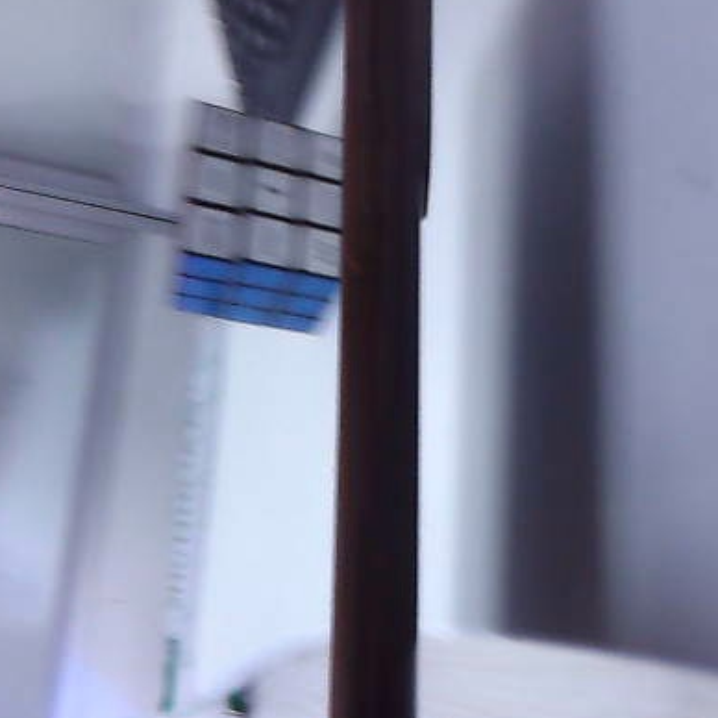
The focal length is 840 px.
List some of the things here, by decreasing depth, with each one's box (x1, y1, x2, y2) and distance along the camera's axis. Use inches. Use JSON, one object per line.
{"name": "gray box", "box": [309, 133, 342, 180], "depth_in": 12.2}
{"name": "gray box", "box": [305, 180, 342, 228], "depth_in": 12.0}
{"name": "gray box", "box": [252, 120, 309, 170], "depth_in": 11.9}
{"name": "gray box", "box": [302, 229, 340, 278], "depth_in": 11.8}
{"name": "gray box", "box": [248, 167, 307, 217], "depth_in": 11.7}
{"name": "gray box", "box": [196, 104, 246, 157], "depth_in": 11.6}
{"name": "gray box", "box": [244, 217, 303, 268], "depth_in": 11.6}
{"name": "Rubik's cube", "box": [176, 105, 342, 331], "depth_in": 11.6}
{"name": "gray box", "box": [187, 154, 246, 207], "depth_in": 11.4}
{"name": "gray box", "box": [183, 205, 244, 259], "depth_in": 11.2}

